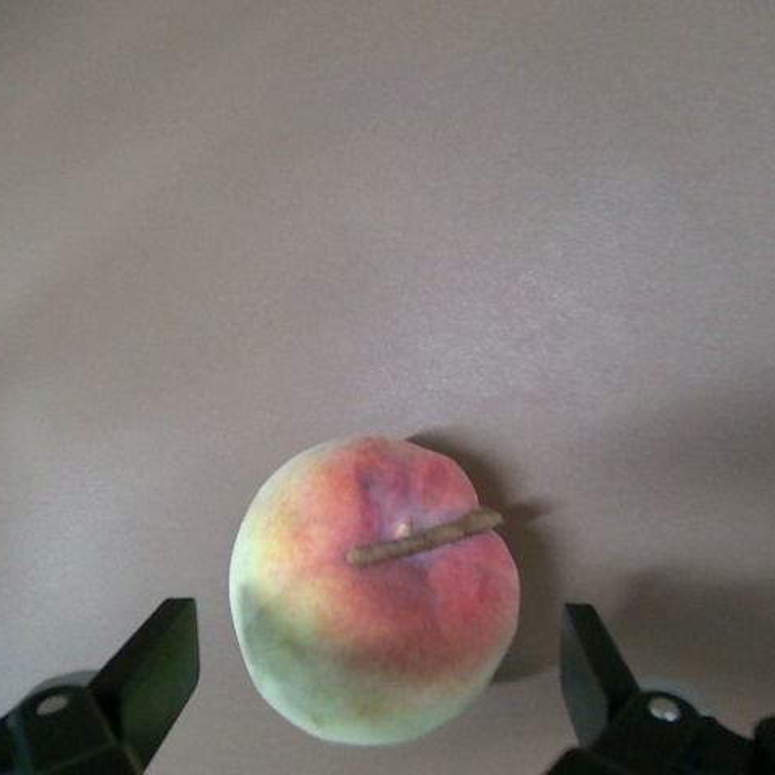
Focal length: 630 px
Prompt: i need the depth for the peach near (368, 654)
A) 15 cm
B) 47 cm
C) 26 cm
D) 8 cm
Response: A) 15 cm

